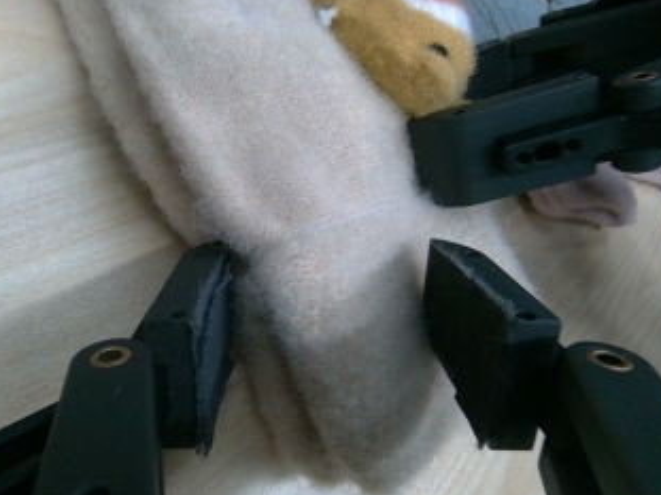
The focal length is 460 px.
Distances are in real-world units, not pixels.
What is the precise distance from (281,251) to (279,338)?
0.75 inches

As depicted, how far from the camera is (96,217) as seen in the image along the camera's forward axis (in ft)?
0.328

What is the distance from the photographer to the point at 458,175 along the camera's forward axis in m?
0.112

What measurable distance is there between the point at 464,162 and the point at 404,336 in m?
0.043

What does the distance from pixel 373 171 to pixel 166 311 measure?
0.062 m

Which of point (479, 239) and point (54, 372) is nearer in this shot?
point (54, 372)

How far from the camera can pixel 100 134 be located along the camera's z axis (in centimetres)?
10.7

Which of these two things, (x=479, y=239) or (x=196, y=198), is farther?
(x=479, y=239)

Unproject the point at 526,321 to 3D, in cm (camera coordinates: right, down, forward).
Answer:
(2.8, 1.1, 7.0)

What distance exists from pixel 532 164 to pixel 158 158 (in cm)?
8.5

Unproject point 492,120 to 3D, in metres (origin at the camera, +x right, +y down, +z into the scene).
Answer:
(0.035, -0.028, 0.105)

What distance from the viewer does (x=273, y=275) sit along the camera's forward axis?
92mm

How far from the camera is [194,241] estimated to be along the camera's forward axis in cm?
10.6

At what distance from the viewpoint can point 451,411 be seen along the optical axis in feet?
0.342

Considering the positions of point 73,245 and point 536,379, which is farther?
point 73,245

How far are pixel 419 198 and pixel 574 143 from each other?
36 millimetres

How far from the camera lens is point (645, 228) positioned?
0.883ft

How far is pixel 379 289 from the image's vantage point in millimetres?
104

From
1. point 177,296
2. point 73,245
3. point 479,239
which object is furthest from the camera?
point 479,239

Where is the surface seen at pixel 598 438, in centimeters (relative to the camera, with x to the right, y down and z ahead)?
(3.1, 2.3, 5.7)

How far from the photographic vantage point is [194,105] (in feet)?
0.314

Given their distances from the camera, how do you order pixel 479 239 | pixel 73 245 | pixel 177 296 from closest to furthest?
pixel 177 296, pixel 73 245, pixel 479 239

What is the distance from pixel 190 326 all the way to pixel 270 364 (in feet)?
0.107
